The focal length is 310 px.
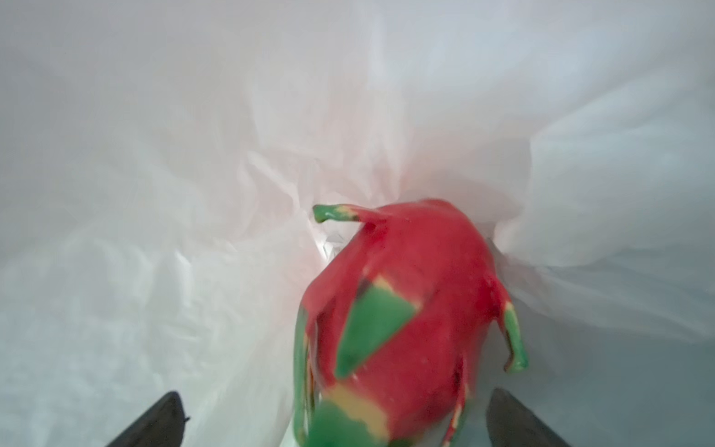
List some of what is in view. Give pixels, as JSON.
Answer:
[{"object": "red fruit", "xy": [398, 301]}]

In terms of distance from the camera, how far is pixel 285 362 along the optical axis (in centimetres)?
20.1

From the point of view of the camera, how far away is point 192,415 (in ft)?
0.650

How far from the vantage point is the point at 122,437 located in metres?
0.068

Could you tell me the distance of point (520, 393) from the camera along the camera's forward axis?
0.160 meters
